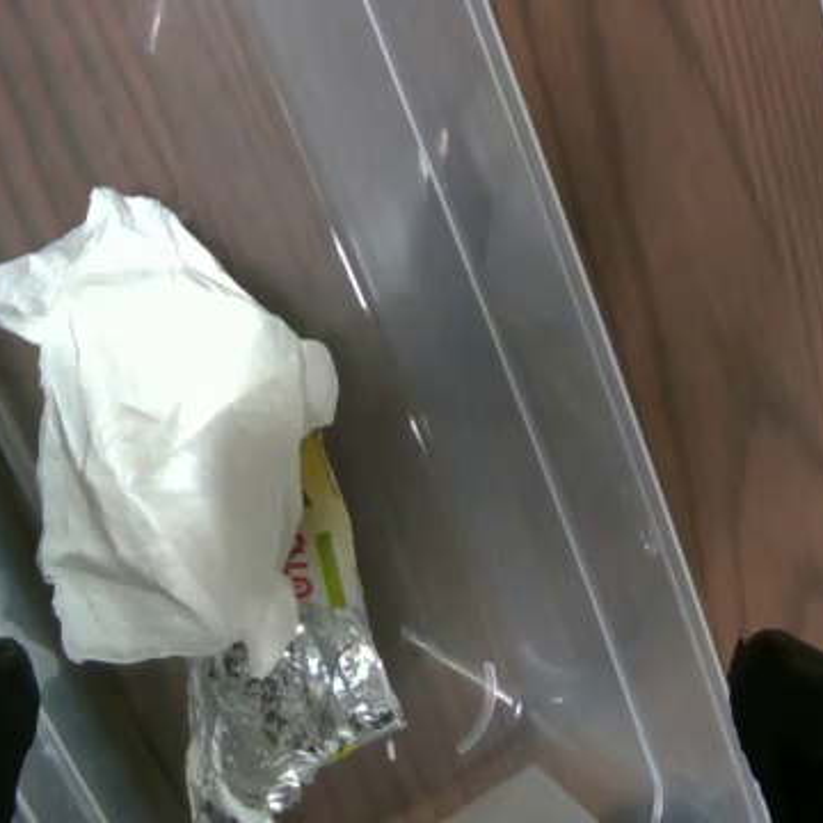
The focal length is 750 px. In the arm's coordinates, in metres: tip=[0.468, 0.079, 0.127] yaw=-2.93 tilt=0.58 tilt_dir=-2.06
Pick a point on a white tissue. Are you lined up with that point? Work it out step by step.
White tissue: at (188, 387)
Spot straight below the gripper: (229, 535)
Offset right in the image ~ -0.009 m
Offset up in the image ~ 0.037 m
Image right, in the arm's axes = (cos(yaw), sin(yaw)) = (cos(-2.93), sin(-2.93)) = (-0.978, -0.210)
Image up, in the arm's axes = (-sin(yaw), cos(yaw)) = (0.210, -0.978)
Move = offset right * image right + offset up * image up = -0.009 * (-0.978, -0.210) + 0.037 * (0.210, -0.978) = (0.017, -0.034) m
Goal = tip + move = (0.468, 0.079) + (0.017, -0.034) = (0.485, 0.045) m
Length of the move = sqrt(0.017**2 + (-0.034)**2) = 0.038 m
Lined up (within 0.02 m)? 0.038 >= 0.02, so no
